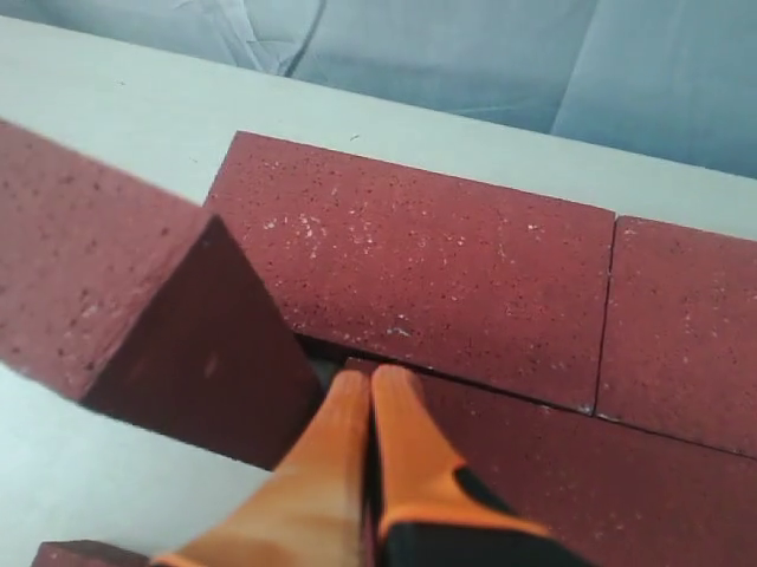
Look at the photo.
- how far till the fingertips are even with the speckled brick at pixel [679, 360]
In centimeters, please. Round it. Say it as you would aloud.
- Sixteen centimetres.
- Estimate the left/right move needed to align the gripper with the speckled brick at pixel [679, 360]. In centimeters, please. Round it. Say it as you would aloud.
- Right: sixteen centimetres.
